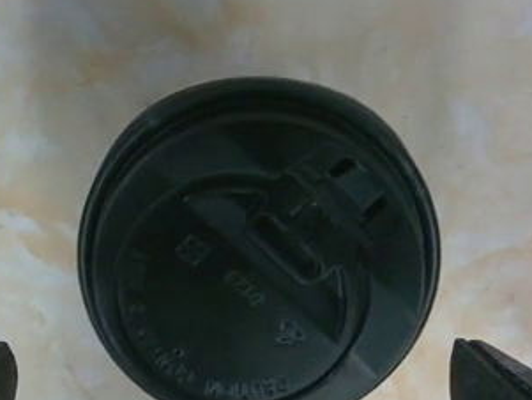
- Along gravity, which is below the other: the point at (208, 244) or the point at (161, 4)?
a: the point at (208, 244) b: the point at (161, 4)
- b: the point at (161, 4)
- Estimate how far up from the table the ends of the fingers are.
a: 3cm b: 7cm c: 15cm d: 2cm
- c: 15cm
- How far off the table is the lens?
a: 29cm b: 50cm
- a: 29cm
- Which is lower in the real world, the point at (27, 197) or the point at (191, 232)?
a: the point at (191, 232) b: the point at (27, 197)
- b: the point at (27, 197)
